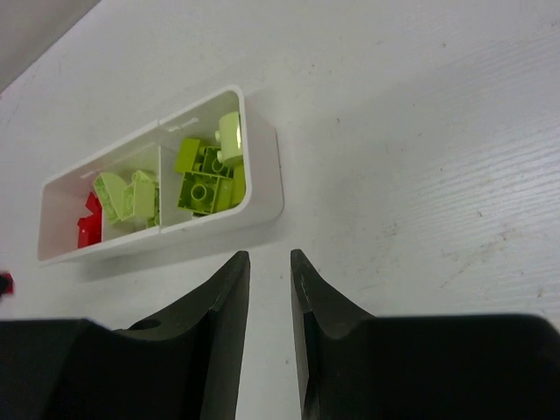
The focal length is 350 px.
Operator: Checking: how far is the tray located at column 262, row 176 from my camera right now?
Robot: 25.0 centimetres
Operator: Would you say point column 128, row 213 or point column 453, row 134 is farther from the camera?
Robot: point column 128, row 213
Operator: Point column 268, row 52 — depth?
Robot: 32.0 centimetres
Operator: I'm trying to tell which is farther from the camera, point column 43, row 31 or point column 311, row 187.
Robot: point column 43, row 31
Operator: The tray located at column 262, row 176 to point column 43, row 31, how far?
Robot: 59.2 centimetres
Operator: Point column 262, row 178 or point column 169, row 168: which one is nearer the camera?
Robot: point column 262, row 178
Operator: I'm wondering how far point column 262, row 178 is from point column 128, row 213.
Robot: 15.0 centimetres
